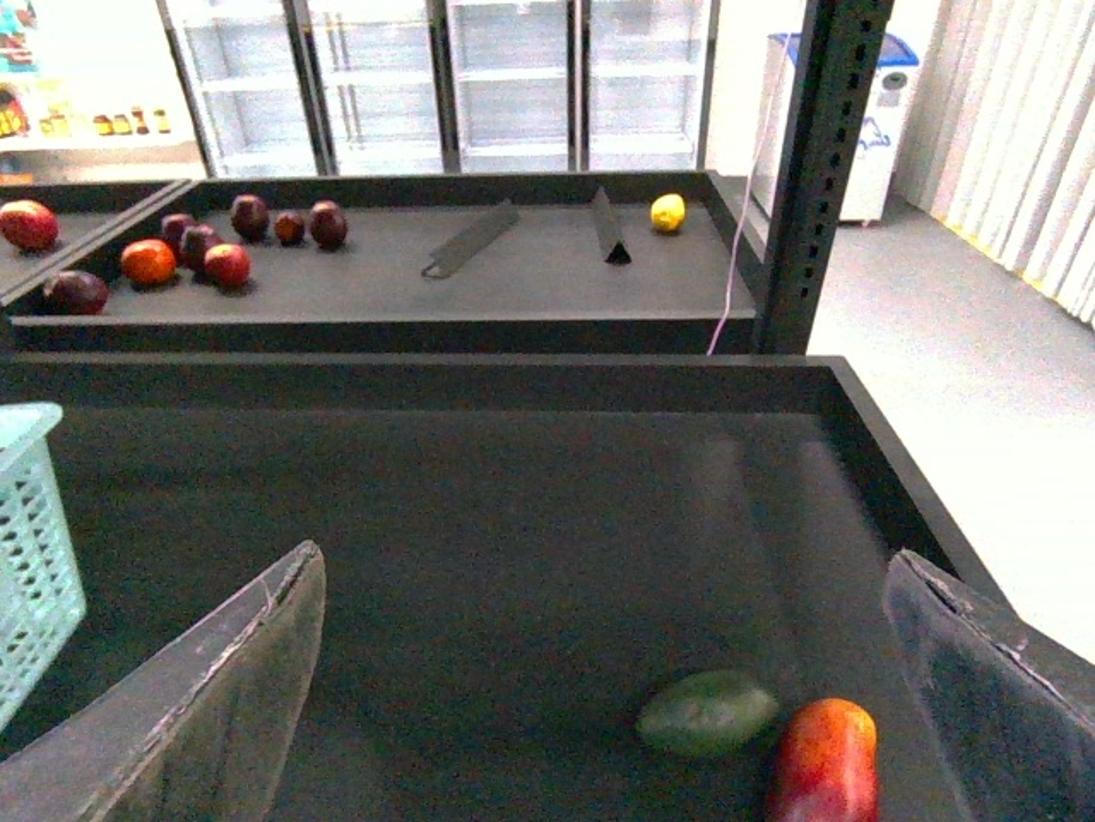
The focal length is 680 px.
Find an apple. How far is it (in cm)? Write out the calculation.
Location: (28, 223)
Edges: (29, 201), (29, 250)
Size in pixels = 250 − 201 = 49 px
True size ≈ 10.0 cm
Distance = focal length × true size / size in pixels = 680 × 10.0 / 49 = 138.8 cm
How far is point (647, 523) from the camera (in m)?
0.684
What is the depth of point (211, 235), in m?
1.235
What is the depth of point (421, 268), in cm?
124.5
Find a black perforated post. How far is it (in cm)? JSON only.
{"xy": [842, 33], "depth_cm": 63.1}
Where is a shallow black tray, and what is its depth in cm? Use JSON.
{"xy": [556, 535], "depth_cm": 67.1}
